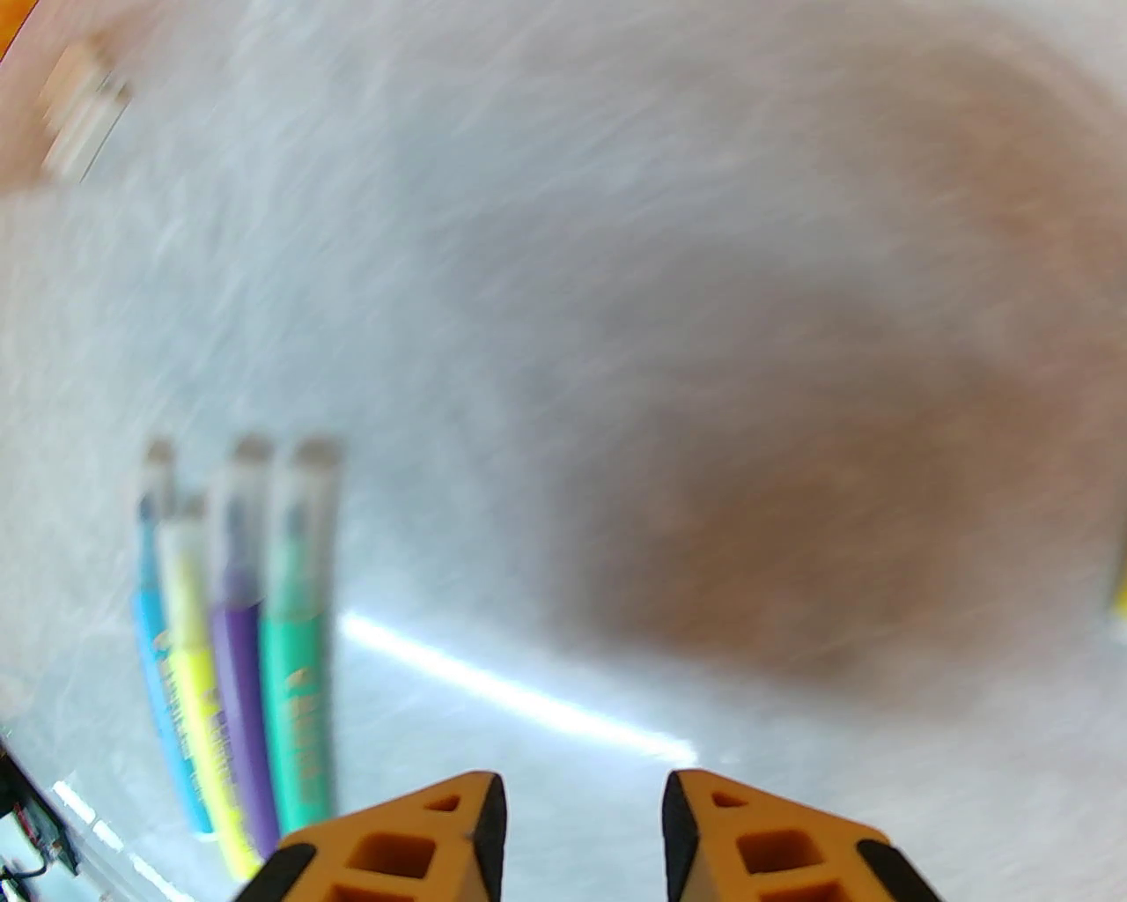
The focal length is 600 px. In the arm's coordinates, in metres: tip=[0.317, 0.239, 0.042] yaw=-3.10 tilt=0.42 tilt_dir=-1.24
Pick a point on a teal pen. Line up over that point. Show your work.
Teal pen: pixel (291, 627)
Spot straight below the gripper: (602, 690)
Offset right in the image ≈ -0.074 m
Offset up in the image ≈ 0.013 m
Image right, in the arm's axes = (cos(yaw), sin(yaw)) = (cos(-3.10), sin(-3.10)) = (-0.999, -0.042)
Image up, in the arm's axes = (-sin(yaw), cos(yaw)) = (0.042, -0.999)
Move = offset right × image right + offset up × image up = -0.074 × (-0.999, -0.042) + 0.013 × (0.042, -0.999) = (0.074, -0.010) m
New position = tip + move = (0.317, 0.239) + (0.074, -0.010) = (0.391, 0.229) m
Distance to move = √(0.074² + (-0.010)²) = 0.075 m
Lined up before the move (within 0.02 m)? 0.075 ≥ 0.02, so no
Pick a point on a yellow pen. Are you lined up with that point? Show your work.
Yellow pen: pixel (181, 534)
Spot straight below the gripper: (602, 690)
Offset right in the image ≈ -0.115 m
Offset up in the image ≈ 0.033 m
Image right, in the arm's axes = (cos(yaw), sin(yaw)) = (cos(-3.10), sin(-3.10)) = (-0.999, -0.042)
Image up, in the arm's axes = (-sin(yaw), cos(yaw)) = (0.042, -0.999)
Move = offset right × image right + offset up × image up = -0.115 × (-0.999, -0.042) + 0.033 × (0.042, -0.999) = (0.116, -0.028) m
New position = tip + move = (0.317, 0.239) + (0.116, -0.028) = (0.433, 0.211) m
Distance to move = √(0.116² + (-0.028)²) = 0.119 m
Lined up (within 0.02 m)? 0.119 ≥ 0.02, so no
